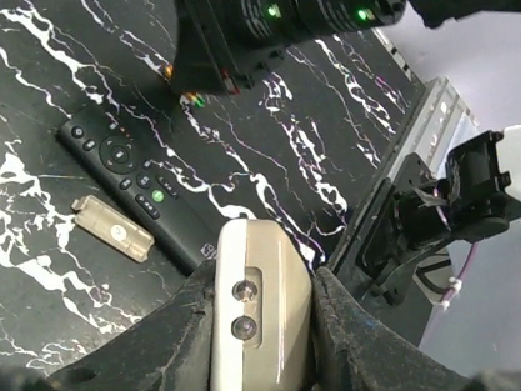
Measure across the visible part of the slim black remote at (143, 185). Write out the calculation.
Actual span ≈ 4.1 cm
Endpoints: (122, 206), (161, 169)
Span in pixels = √((161 − 122)² + (206 − 169)²) = 54 px
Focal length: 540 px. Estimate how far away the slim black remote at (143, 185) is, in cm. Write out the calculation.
Distance = focal length × actual span / span in pixels = 540 × 4.1 / 54 = 41.0 cm
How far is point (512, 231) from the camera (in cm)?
79.1
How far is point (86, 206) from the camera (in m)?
0.368
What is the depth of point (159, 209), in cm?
39.2
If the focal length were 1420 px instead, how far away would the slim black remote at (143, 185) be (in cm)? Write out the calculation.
Distance = focal length × actual span / span in pixels = 1420 × 4.1 / 54 = 107.8 cm
